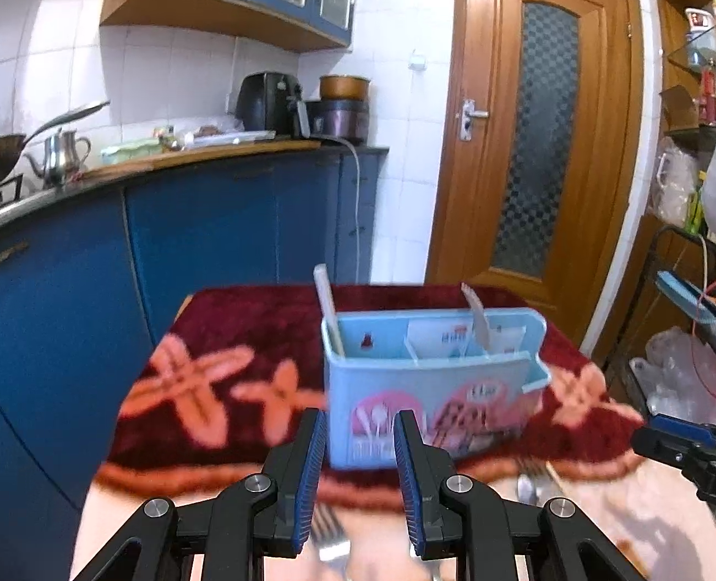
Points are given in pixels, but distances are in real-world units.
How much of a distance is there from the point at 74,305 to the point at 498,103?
59.51 inches

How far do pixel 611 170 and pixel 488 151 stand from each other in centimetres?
56.0

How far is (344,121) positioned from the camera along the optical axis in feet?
4.32

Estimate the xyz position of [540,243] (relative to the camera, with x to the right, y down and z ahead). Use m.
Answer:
(0.803, -0.229, 1.344)

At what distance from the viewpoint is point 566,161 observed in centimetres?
116.7

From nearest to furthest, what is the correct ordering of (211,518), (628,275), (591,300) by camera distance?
1. (211,518)
2. (628,275)
3. (591,300)

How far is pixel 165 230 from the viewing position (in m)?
0.62

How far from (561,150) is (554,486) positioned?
1.39 meters

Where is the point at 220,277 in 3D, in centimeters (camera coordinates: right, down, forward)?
(-34.7, -3.9, 81.6)

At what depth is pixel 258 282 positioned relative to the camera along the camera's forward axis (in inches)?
37.99

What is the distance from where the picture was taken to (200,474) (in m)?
0.22

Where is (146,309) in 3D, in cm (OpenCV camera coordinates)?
(-44.6, 2.7, 61.7)

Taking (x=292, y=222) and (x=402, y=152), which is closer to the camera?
(x=292, y=222)

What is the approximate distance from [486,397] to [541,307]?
143.4cm

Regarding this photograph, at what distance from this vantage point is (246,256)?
2.916ft

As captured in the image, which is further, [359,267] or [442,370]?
[359,267]

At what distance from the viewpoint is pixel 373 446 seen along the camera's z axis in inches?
9.27

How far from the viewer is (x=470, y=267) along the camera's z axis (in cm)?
149.3

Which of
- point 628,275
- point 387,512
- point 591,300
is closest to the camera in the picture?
point 387,512

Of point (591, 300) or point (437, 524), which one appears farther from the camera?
point (591, 300)

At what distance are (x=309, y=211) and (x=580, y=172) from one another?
1.13 metres

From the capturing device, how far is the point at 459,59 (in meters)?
1.15

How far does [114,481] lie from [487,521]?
283 millimetres
